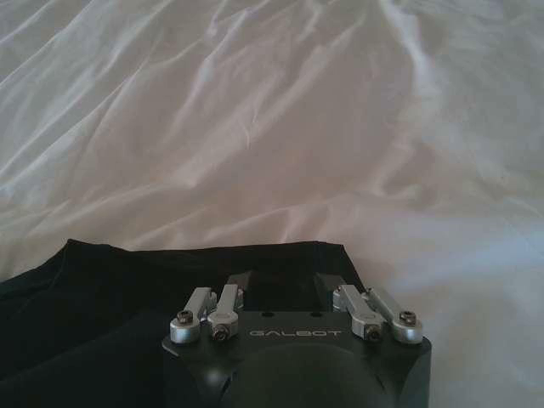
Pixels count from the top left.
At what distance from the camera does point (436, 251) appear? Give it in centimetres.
approx. 23.7 centimetres
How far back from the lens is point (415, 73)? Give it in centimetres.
approx. 38.4 centimetres
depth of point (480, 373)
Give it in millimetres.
approx. 190 millimetres
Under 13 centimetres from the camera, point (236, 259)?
no
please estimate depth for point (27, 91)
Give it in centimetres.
approx. 45.7 centimetres
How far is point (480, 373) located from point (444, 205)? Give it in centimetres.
approx. 12.1 centimetres
